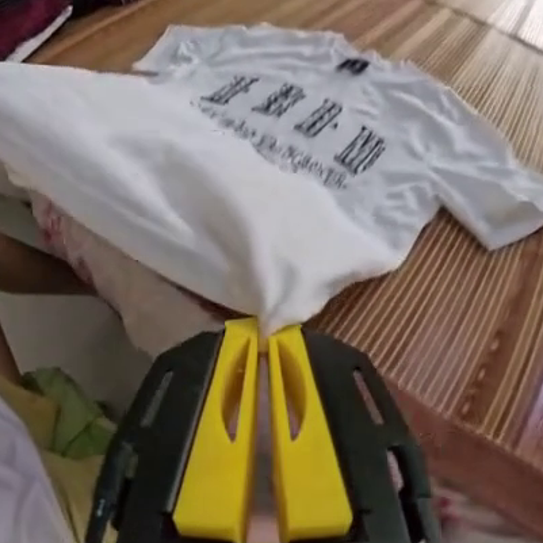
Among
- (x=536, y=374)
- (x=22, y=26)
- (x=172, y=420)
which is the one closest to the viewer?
(x=172, y=420)

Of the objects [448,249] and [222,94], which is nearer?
[448,249]

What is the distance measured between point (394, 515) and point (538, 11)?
1.430 meters

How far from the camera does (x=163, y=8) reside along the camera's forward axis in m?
0.806

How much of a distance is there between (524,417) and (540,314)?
12.9 cm

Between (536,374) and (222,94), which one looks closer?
(536,374)

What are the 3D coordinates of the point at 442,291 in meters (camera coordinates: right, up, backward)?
(0.196, -0.023, -0.413)

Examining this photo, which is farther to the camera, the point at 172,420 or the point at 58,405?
the point at 58,405

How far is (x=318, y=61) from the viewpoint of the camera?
0.645m

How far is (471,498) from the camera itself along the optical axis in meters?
0.282

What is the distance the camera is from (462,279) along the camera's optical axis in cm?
41.9

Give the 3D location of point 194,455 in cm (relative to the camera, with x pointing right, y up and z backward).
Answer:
(-1.5, -3.7, -7.0)

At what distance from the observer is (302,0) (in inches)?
31.25

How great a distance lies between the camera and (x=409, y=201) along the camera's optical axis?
0.471 meters

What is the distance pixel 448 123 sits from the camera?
54.8 cm

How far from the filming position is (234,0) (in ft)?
2.640

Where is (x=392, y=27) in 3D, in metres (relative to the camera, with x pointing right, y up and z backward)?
(0.267, 0.539, -0.722)

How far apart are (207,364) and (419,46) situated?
82.8 centimetres

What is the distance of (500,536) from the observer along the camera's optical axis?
0.259 metres

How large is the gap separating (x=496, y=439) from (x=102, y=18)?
1.164 meters

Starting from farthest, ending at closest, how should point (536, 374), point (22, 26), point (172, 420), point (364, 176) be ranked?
1. point (22, 26)
2. point (364, 176)
3. point (536, 374)
4. point (172, 420)

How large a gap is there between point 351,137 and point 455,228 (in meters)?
0.209

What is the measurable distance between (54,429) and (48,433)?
16mm
